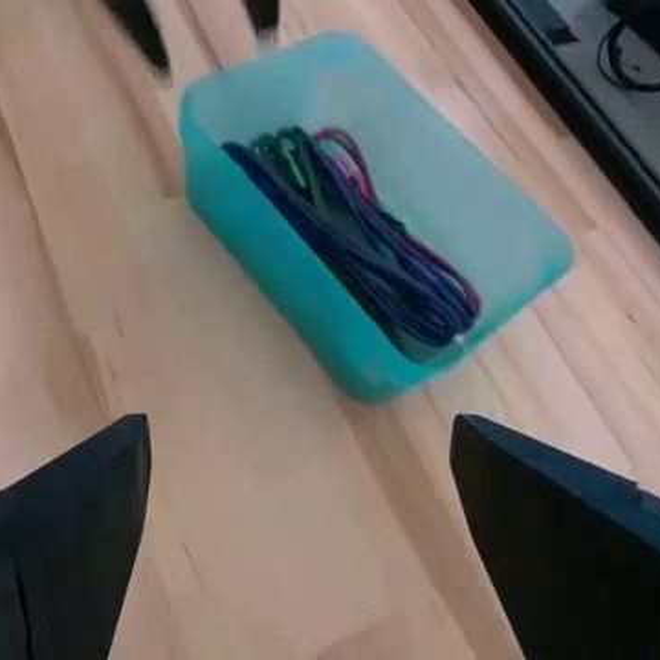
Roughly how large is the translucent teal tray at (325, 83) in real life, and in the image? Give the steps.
Actual size ≈ 19.2 cm
Opposite edges: (247, 63), (479, 342)
Size in pixels = √((479 − 247)² + (342 − 63)²) = 363 px
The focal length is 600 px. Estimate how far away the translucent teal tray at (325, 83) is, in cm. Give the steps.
Distance = focal length × actual size / size in pixels = 600 × 19.2 / 363 = 31.7 cm
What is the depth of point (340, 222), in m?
0.338
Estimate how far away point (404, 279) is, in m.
0.304
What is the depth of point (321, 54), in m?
0.336
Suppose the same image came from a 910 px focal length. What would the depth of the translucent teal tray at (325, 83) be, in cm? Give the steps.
Distance = focal length × actual size / size in pixels = 910 × 19.2 / 363 = 48.1 cm
